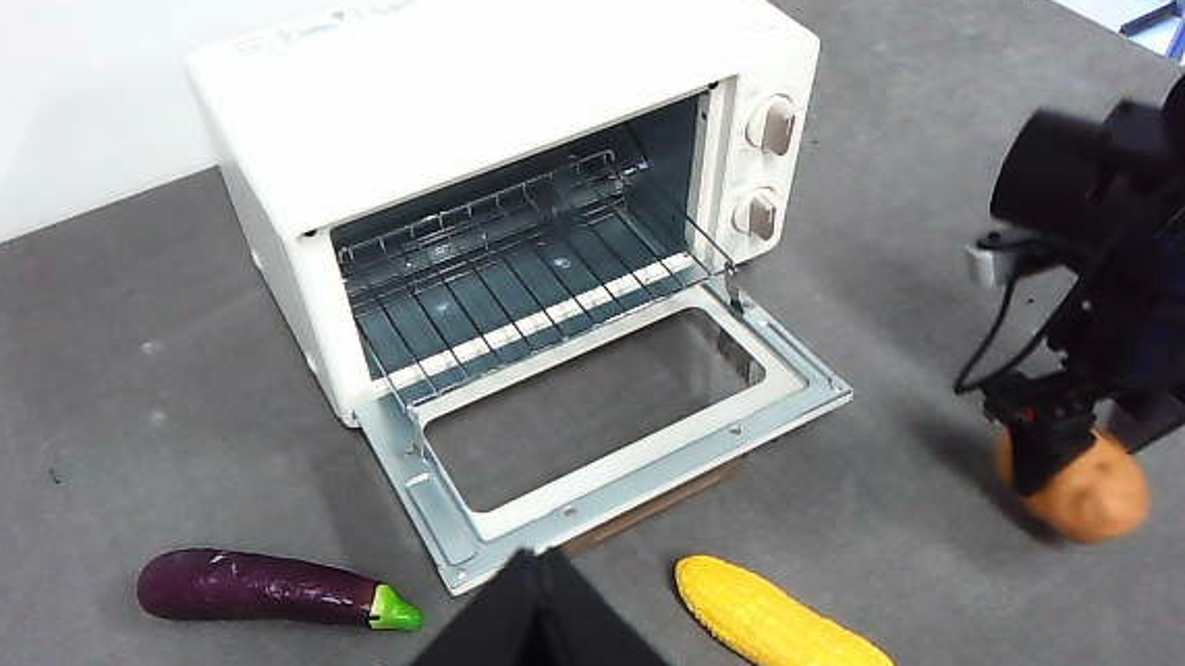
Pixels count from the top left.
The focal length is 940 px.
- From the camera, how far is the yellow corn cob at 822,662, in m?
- Around 0.503 meters.
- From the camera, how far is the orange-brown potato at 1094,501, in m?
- Around 0.538 meters.
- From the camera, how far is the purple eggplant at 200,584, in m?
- Around 0.555 meters.
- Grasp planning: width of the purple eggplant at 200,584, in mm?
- It measures about 34 millimeters.
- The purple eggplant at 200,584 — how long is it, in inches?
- close to 6.1 inches
